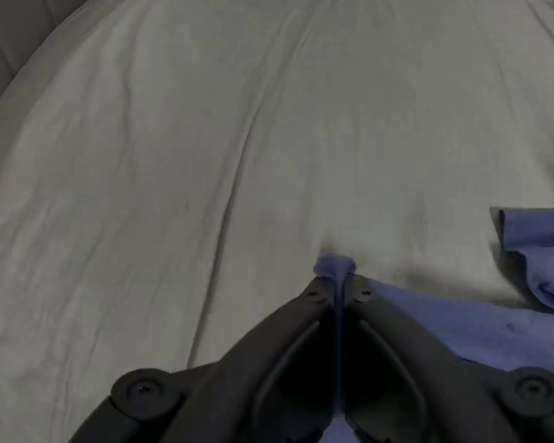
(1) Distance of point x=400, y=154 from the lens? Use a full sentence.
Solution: The range from the camera to point x=400, y=154 is 22.0 cm.
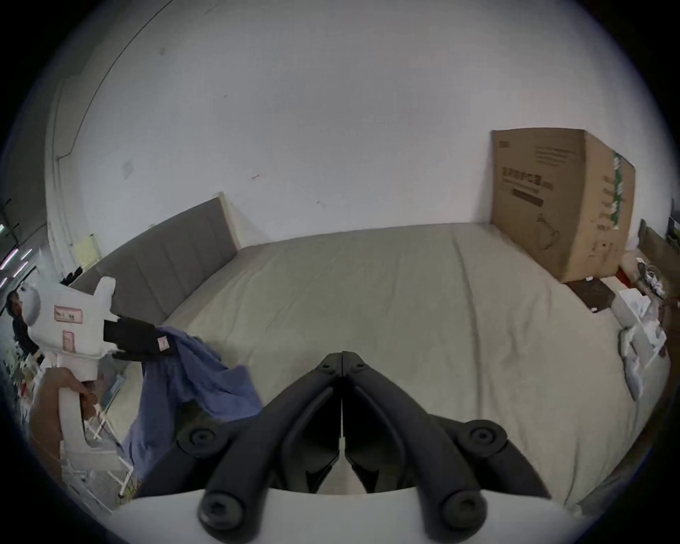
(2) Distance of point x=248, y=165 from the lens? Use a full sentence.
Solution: The range from the camera to point x=248, y=165 is 93.3 cm.
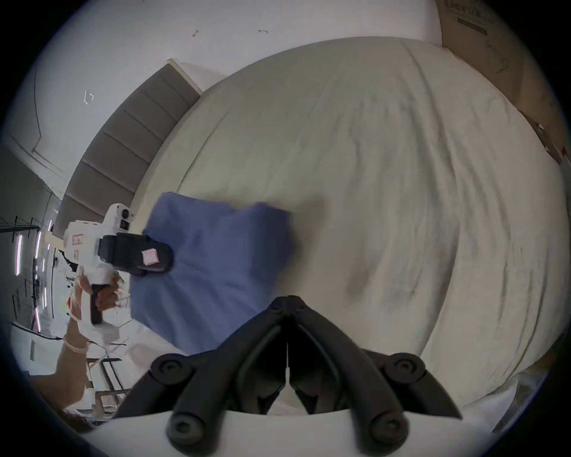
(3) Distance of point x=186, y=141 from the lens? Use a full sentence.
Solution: The range from the camera to point x=186, y=141 is 44.7 cm.
